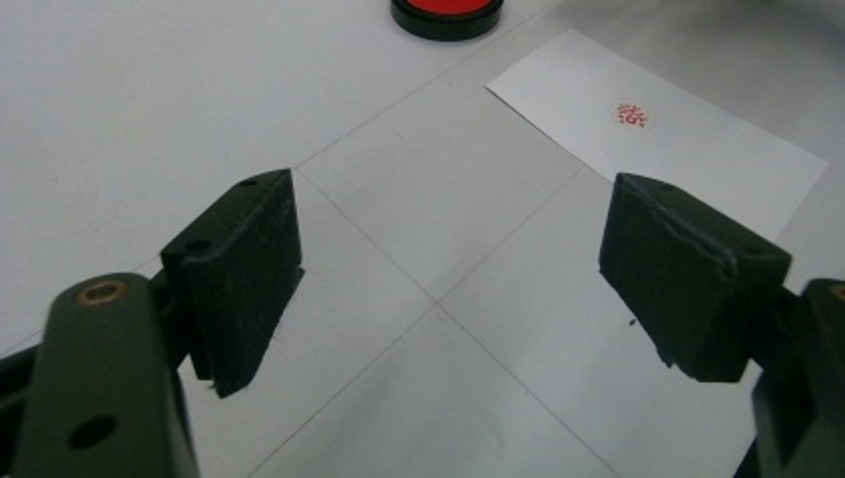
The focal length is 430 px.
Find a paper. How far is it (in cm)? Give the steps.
Pixel: (640, 128)
Edge pixels: (517, 65), (794, 210)
Span in the image = √((794 − 517)² + (210 − 65)²) = 313 px
True span ≈ 14.7 cm
Depth = focal length × true span ÷ span in the image = 430 × 14.7 ÷ 313 = 20.2 cm
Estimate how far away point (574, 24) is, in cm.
25.8
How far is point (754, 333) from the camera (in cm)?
6.8
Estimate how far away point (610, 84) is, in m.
0.230
